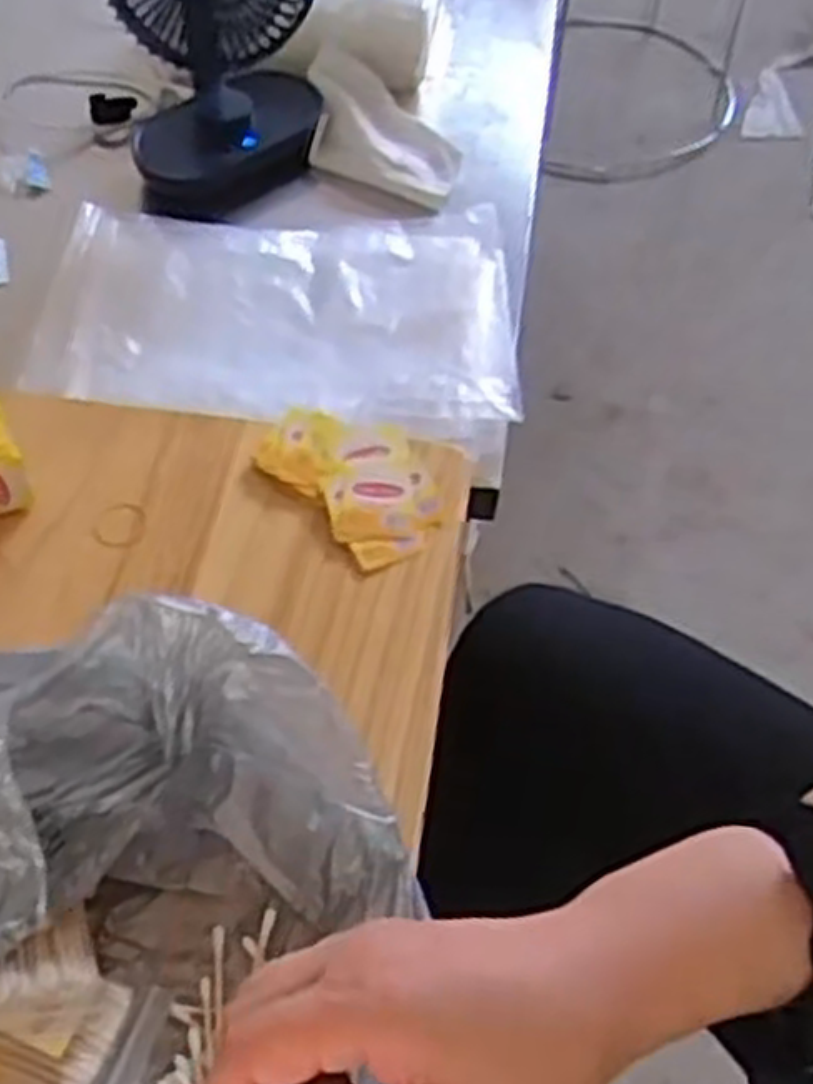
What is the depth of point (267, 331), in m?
0.827
